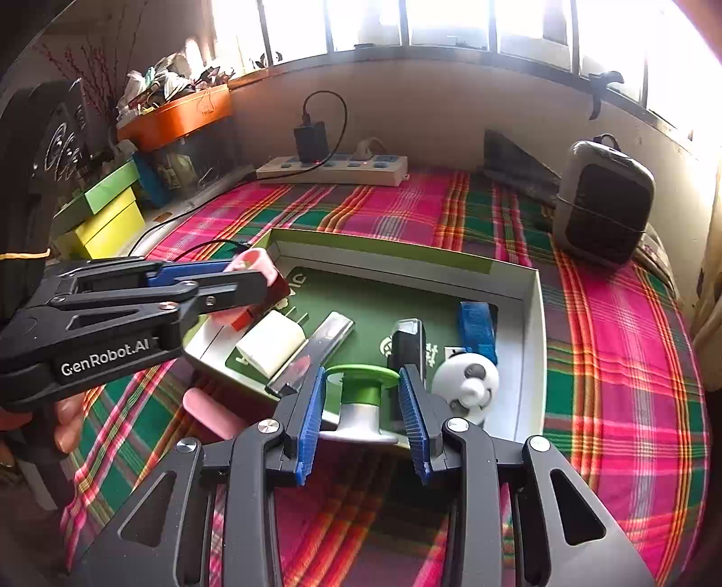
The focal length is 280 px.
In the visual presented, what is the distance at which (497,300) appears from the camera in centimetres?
20.6

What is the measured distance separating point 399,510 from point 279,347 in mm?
127

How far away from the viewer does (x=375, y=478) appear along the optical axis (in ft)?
0.44

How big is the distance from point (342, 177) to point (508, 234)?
25.1 centimetres

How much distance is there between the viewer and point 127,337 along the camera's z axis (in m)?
0.06

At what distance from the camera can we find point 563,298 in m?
0.21

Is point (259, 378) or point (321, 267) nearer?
point (259, 378)

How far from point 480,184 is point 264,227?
0.32 m

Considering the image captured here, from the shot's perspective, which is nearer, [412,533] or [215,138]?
[412,533]

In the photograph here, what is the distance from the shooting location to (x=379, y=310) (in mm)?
215

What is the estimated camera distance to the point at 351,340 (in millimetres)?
199

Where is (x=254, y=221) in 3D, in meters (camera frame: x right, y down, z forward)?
(-0.141, -0.111, 0.343)

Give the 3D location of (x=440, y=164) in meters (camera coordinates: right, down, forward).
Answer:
(0.139, -0.238, 0.421)

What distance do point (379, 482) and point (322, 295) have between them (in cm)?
15.3

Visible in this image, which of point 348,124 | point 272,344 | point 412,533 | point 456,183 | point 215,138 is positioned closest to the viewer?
point 412,533

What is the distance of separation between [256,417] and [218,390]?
0.129 ft

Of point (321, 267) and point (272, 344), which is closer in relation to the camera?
point (272, 344)

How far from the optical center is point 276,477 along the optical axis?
0.209 feet

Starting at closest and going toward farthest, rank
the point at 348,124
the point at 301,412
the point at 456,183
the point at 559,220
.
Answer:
1. the point at 301,412
2. the point at 559,220
3. the point at 456,183
4. the point at 348,124

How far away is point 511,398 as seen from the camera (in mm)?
155

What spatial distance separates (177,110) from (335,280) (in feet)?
1.50

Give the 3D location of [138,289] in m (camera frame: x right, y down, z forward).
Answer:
(-0.085, -0.005, 0.082)

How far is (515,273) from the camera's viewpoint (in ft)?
0.62
